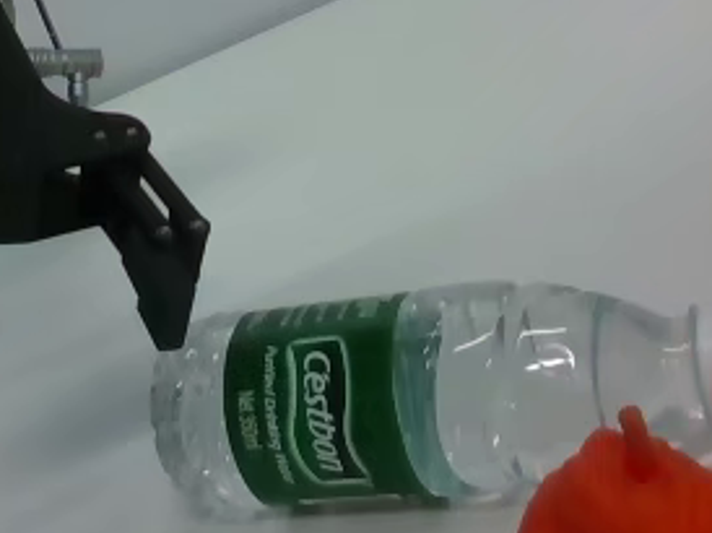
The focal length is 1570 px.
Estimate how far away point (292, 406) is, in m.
0.448
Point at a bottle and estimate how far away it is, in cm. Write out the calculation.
Pixel: (443, 399)
Endpoints: (456, 284), (481, 503)
Apparent size = √((481 - 456)² + (503 - 284)²) = 220 px
Physical size ≈ 6.2 cm
Depth = focal length · physical size / apparent size = 1570 · 6.2 / 220 = 44.2 cm
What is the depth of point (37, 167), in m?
0.455
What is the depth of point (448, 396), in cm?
43.3
